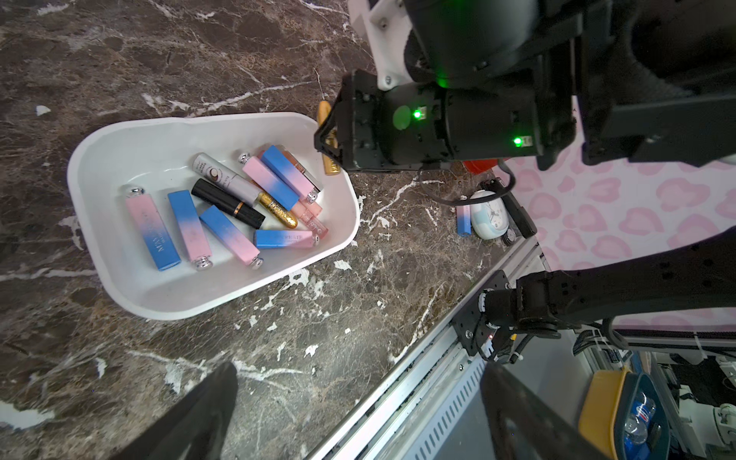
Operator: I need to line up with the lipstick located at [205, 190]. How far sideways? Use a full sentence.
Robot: Seen from the wrist camera, the lipstick located at [205, 190] is offset from the fingertips by 6.6 inches left.
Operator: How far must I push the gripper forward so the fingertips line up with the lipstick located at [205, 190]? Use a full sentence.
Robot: Moving straight along its axis, the tool tip reaches the level of the lipstick located at [205, 190] after 8.1 inches.
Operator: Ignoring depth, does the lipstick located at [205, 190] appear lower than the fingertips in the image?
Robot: No.
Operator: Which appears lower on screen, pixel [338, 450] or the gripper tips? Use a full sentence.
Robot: Pixel [338, 450] is lower in the photo.
